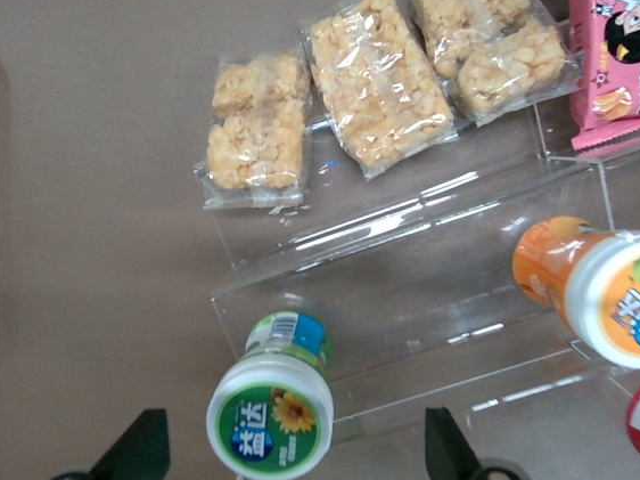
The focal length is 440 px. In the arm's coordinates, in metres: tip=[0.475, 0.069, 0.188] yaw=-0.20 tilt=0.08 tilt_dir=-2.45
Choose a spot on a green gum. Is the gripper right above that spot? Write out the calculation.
Green gum: at (270, 411)
Going straight down, the gripper lands at: (310, 371)
Offset right in the picture ~ -0.016 m
Offset up in the picture ~ -0.015 m
Picture right, in the arm's axes = (cos(yaw), sin(yaw)) = (cos(-0.20), sin(-0.20)) = (0.980, -0.199)
Picture up, in the arm's axes = (-sin(yaw), cos(yaw)) = (0.199, 0.980)
Move = offset right * picture right + offset up * picture up = -0.016 * (0.980, -0.199) + (-0.015) * (0.199, 0.980) = (-0.019, -0.012) m
Goal = tip + move = (0.475, 0.069) + (-0.019, -0.012) = (0.456, 0.057) m
Distance to move = sqrt((-0.019)**2 + (-0.012)**2) = 0.022 m
Lined up (within 0.02 m)? 0.022 >= 0.02, so no
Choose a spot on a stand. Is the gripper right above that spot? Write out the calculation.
Stand: at (436, 318)
Going straight down, the gripper lands at: (310, 371)
Offset right in the picture ~ 0.084 m
Offset up in the picture ~ -0.031 m, ignoring height (the point only appears above the landing spot because of the viewpoint)
Picture right, in the arm's axes = (cos(yaw), sin(yaw)) = (cos(-0.20), sin(-0.20)) = (0.980, -0.199)
Picture up, in the arm's axes = (-sin(yaw), cos(yaw)) = (0.199, 0.980)
Move = offset right * picture right + offset up * picture up = 0.084 * (0.980, -0.199) + (-0.031) * (0.199, 0.980) = (0.076, -0.047) m
Goal = tip + move = (0.475, 0.069) + (0.076, -0.047) = (0.551, 0.022) m
Distance to move = sqrt(0.076**2 + (-0.047)**2) = 0.089 m
Lined up (within 0.02 m)? 0.089 >= 0.02, so no
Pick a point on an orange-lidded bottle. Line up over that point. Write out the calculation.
Orange-lidded bottle: at (607, 289)
Going straight down, the gripper lands at: (310, 371)
Offset right in the picture ~ 0.118 m
Offset up in the picture ~ 0.036 m
Picture right, in the arm's axes = (cos(yaw), sin(yaw)) = (cos(-0.20), sin(-0.20)) = (0.980, -0.199)
Picture up, in the arm's axes = (-sin(yaw), cos(yaw)) = (0.199, 0.980)
Move = offset right * picture right + offset up * picture up = 0.118 * (0.980, -0.199) + 0.036 * (0.199, 0.980) = (0.123, 0.012) m
Goal = tip + move = (0.475, 0.069) + (0.123, 0.012) = (0.598, 0.081) m
Distance to move = sqrt(0.123**2 + 0.012**2) = 0.124 m
Already lined up (within 0.02 m)? 0.124 >= 0.02, so no
